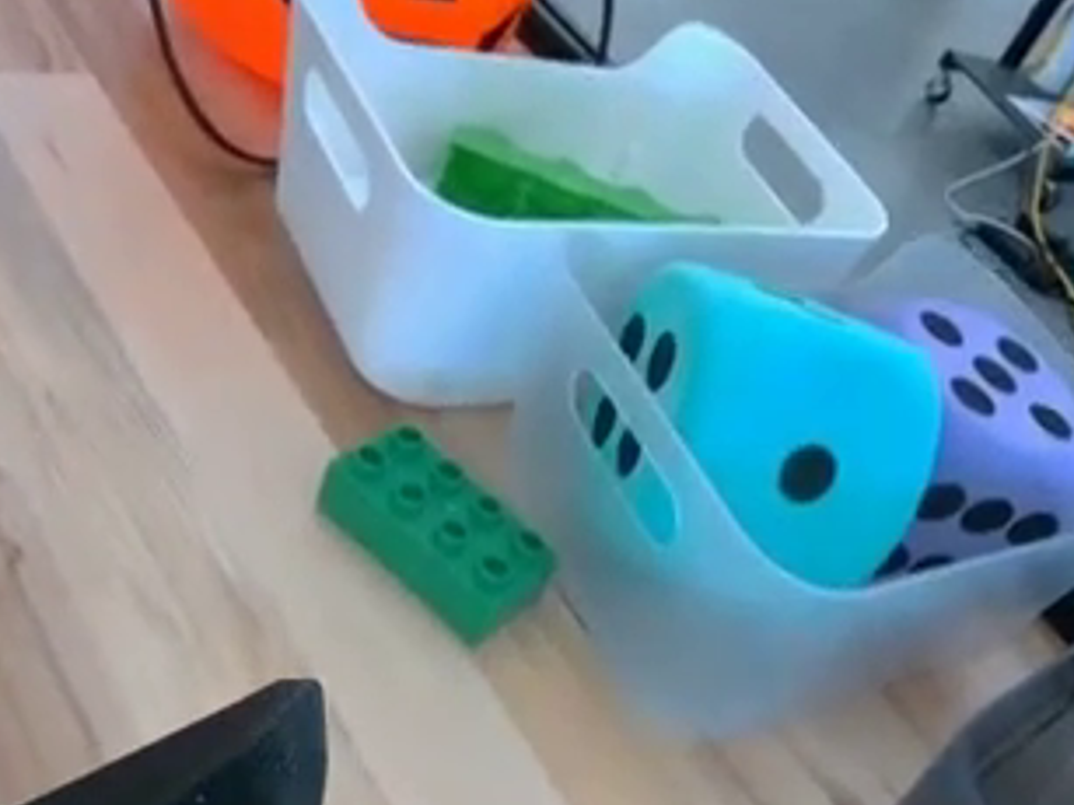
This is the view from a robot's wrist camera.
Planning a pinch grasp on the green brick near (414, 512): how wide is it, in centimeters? 3.4 cm
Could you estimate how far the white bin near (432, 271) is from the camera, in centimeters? 33.1 cm
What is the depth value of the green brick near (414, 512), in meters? 0.318 m
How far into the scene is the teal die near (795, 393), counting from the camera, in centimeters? 29.9 cm
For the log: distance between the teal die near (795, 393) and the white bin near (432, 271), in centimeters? 11.3 cm
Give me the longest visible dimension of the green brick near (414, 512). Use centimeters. 6.5 cm
